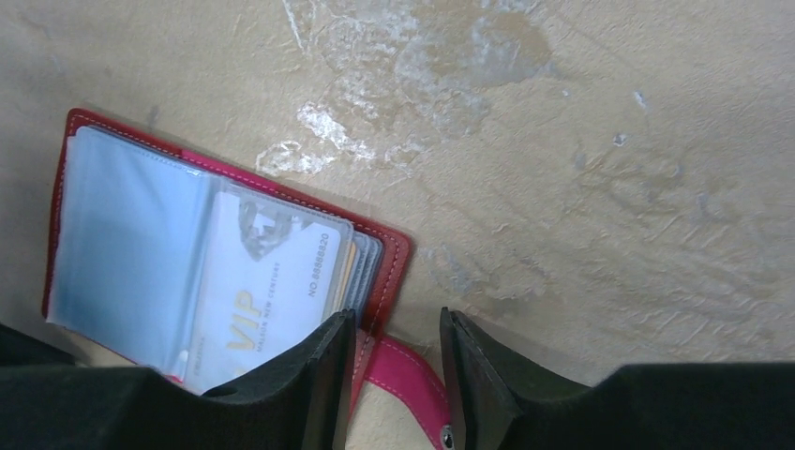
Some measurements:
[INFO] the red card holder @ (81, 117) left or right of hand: left
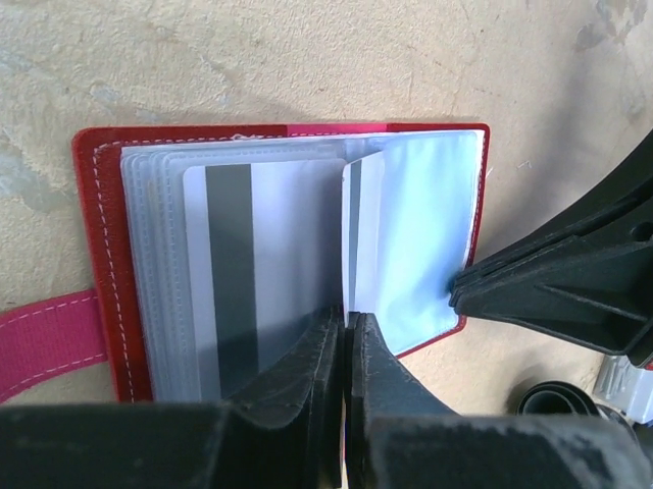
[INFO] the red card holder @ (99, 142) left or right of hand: left
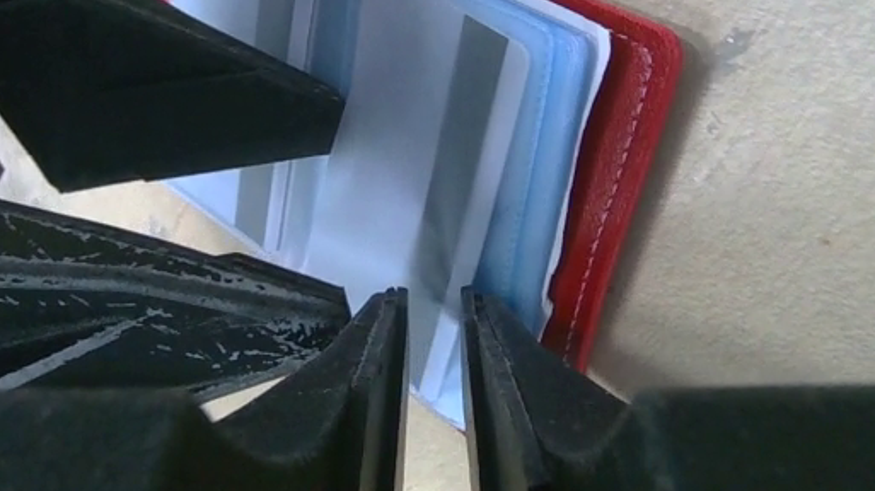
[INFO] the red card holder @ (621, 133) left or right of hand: right
